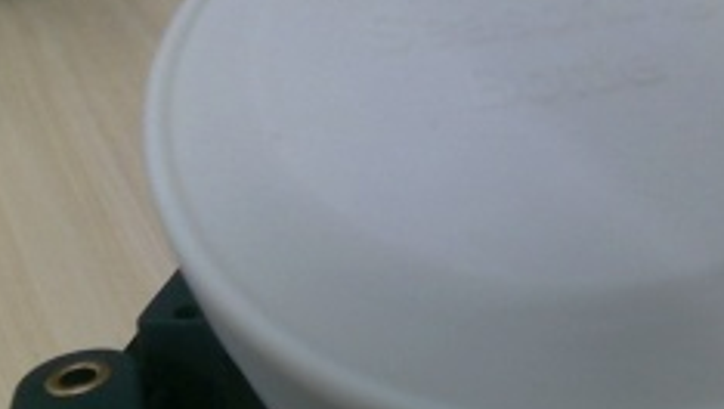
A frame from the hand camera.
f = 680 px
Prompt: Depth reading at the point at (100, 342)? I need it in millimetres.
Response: 217 millimeters

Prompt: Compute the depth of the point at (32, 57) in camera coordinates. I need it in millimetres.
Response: 312 millimeters

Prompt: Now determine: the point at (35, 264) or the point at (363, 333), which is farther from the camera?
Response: The point at (35, 264)

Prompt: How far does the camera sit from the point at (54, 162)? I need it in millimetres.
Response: 269 millimeters

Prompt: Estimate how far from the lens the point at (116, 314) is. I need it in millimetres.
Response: 224 millimeters

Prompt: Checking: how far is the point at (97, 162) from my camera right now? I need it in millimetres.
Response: 268 millimeters

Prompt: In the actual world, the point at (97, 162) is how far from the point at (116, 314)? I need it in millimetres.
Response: 71 millimeters

